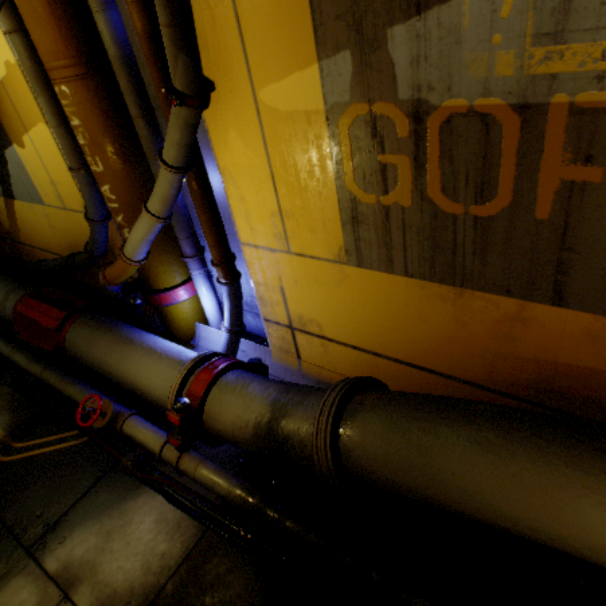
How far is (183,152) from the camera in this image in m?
3.75

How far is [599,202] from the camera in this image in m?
2.48

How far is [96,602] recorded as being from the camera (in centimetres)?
399

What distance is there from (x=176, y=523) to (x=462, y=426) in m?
3.06

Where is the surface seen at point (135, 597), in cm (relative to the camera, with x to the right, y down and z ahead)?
(-145, 252, 397)

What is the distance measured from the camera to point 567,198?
8.41 feet

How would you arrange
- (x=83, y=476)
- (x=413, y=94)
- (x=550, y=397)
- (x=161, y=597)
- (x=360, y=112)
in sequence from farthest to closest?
(x=83, y=476)
(x=161, y=597)
(x=550, y=397)
(x=360, y=112)
(x=413, y=94)

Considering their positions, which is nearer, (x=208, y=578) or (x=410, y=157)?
(x=410, y=157)

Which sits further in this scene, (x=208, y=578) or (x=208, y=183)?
(x=208, y=183)

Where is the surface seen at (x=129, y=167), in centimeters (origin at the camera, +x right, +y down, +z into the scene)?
(-201, -159, 487)

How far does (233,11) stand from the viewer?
9.92 feet

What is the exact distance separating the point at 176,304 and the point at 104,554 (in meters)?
2.92

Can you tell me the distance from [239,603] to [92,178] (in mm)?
4811

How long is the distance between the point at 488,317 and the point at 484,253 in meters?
0.59

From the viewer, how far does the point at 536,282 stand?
3.01 meters

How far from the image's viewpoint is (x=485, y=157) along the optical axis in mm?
2680

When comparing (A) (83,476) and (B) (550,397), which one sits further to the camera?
(A) (83,476)

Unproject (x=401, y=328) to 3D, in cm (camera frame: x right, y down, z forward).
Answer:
(91, 22, 403)

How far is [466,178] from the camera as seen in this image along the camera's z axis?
2.83 m

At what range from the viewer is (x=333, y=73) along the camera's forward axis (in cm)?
289

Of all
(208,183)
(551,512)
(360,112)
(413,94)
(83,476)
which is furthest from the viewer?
(83,476)

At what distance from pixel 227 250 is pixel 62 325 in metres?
2.94

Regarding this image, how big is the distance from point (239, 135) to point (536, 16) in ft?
7.85
